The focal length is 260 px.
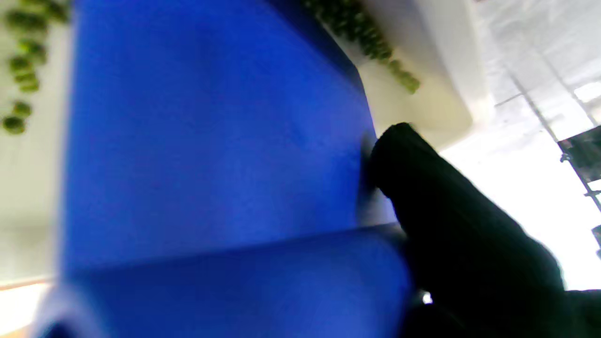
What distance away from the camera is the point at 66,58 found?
0.276 feet

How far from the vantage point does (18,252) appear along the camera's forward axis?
0.626 ft

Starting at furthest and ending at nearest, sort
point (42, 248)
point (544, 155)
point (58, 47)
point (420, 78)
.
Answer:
point (544, 155) > point (42, 248) > point (420, 78) > point (58, 47)

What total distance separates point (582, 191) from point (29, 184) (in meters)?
1.947

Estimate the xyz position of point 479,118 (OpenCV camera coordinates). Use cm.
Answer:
(12.6, -3.6, 17.2)

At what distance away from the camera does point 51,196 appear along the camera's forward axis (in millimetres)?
167

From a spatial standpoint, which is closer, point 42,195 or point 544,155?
point 42,195

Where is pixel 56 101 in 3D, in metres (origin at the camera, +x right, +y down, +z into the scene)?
(-0.093, -0.027, 0.099)

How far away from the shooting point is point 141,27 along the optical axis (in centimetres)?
6.1

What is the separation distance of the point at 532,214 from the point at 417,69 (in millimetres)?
1699

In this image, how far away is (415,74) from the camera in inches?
5.84

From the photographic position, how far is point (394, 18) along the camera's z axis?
10.9cm

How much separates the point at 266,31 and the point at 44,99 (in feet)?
0.296

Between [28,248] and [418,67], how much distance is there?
30.5cm

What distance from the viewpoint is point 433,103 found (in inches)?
6.69

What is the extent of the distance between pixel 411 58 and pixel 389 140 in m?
0.076

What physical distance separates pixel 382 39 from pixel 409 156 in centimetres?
7.1

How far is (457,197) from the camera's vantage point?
0.215ft

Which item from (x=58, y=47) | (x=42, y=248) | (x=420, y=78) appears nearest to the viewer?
(x=58, y=47)

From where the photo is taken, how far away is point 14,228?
0.631 feet

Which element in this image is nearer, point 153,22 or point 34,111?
point 153,22

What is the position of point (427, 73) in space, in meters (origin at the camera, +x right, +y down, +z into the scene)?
(0.077, -0.056, 0.147)

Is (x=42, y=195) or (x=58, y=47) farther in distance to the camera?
(x=42, y=195)
